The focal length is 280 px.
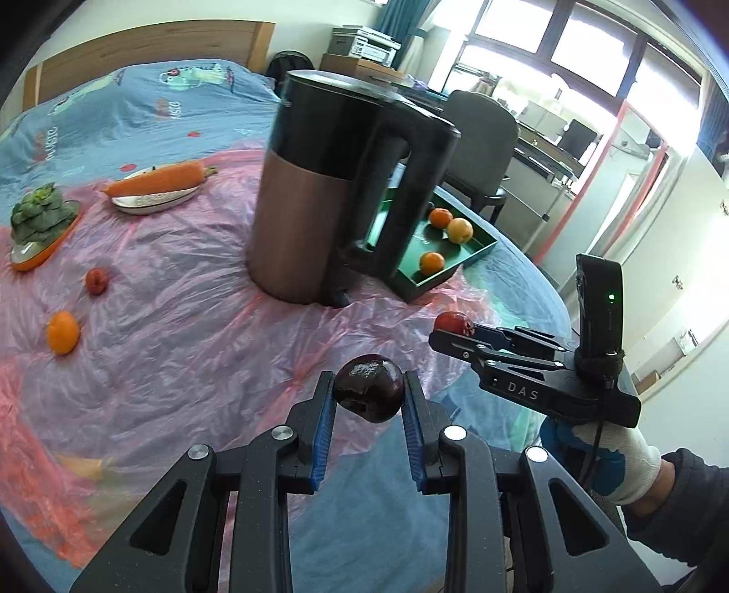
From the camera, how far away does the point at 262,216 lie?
0.265 m

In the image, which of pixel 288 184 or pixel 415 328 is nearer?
pixel 288 184

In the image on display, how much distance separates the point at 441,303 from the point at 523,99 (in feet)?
6.181

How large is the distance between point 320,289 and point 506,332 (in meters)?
0.200

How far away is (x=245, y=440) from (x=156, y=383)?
0.099 metres

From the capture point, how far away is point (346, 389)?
10.7 centimetres

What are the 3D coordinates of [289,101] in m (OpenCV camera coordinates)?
(-0.062, -0.169, 0.177)

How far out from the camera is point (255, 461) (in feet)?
0.209

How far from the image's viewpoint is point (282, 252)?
274 millimetres

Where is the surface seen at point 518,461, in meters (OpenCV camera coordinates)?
(0.047, 0.047, 0.067)

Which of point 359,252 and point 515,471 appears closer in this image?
point 515,471

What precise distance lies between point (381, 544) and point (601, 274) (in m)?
0.253

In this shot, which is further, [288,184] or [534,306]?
[534,306]

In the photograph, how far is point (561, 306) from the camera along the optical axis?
0.500 metres

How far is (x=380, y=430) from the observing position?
237 mm

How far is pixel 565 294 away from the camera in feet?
5.005

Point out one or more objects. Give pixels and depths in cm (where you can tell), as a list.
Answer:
- kettle (337, 183): 21.8 cm
- leafy green vegetable (38, 216)
- dark purple plum (368, 388): 10.6 cm
- carrot (157, 179): 33.0 cm
- small red fruit (96, 280)

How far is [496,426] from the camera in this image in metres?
0.279
